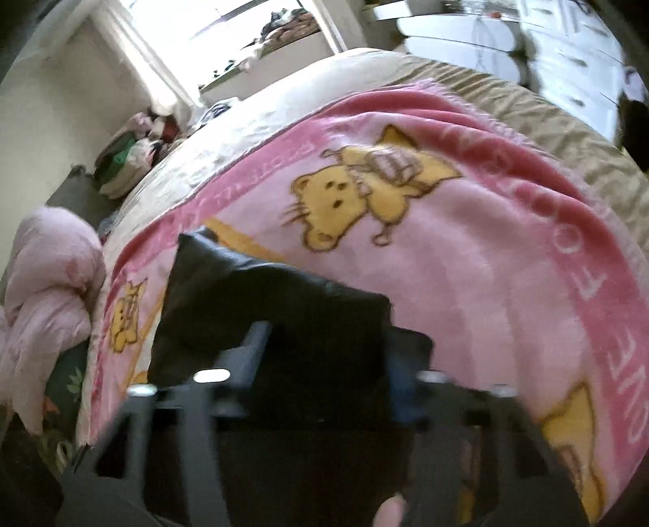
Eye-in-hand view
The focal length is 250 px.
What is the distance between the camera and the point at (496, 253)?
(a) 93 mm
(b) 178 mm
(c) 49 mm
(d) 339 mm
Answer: b
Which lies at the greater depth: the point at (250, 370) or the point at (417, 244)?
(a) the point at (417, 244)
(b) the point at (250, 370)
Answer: a
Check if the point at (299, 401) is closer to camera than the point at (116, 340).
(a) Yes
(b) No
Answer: a
